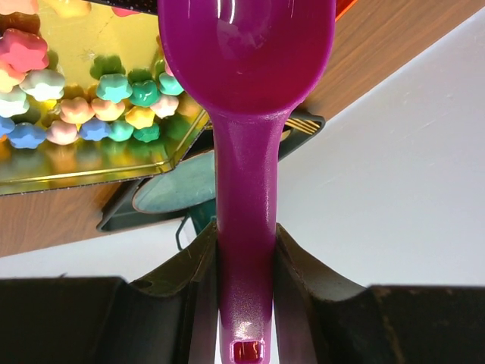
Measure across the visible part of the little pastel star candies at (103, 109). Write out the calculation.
Physical size: about 2.2 cm
Opposite edges: (92, 108), (123, 112)
Apparent size = sqrt((123 - 92)^2 + (112 - 108)^2) = 31 px
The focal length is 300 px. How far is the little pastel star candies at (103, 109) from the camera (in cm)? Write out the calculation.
Depth = focal length * physical size / apparent size = 300 * 2.2 / 31 = 21.3 cm
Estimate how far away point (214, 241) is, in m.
0.11
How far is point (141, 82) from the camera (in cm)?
22.1
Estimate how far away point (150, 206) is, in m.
0.46
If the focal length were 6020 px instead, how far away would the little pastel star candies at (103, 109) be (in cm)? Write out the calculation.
Depth = focal length * physical size / apparent size = 6020 * 2.2 / 31 = 427.2 cm
